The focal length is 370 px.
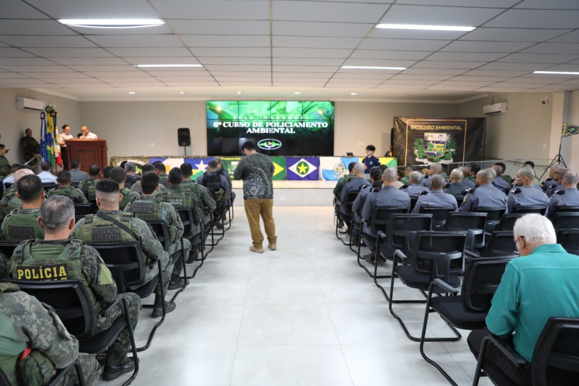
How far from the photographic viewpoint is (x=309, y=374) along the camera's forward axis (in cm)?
250

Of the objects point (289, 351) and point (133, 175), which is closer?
point (289, 351)

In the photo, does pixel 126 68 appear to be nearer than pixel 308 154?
Yes

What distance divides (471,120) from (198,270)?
10629 mm

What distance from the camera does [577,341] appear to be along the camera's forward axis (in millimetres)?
1522

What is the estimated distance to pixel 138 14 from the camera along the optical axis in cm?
354

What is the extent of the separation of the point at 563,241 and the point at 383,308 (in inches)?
64.8

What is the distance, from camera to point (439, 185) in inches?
164

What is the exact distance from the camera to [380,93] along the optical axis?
13.1 m

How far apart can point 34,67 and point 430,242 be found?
6.63 m

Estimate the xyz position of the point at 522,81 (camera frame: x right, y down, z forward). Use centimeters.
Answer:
(453, -217, 729)

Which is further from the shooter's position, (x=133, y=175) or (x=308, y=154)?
(x=308, y=154)

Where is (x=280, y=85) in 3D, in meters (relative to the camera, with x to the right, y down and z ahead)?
(-0.21, -2.45, 8.52)

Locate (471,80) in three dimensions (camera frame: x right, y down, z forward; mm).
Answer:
(3549, -2203, 7316)

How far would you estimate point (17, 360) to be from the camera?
1415 millimetres

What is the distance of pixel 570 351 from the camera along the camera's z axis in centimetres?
153

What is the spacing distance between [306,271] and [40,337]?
3343 millimetres

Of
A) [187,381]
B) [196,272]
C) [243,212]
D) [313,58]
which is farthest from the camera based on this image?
[243,212]

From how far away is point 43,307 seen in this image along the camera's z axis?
1531mm

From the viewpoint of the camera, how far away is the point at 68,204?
208 cm

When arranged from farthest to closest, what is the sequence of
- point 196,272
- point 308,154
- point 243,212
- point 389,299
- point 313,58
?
point 308,154, point 243,212, point 313,58, point 196,272, point 389,299

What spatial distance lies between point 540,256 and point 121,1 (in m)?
3.56

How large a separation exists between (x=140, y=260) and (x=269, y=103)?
12701mm
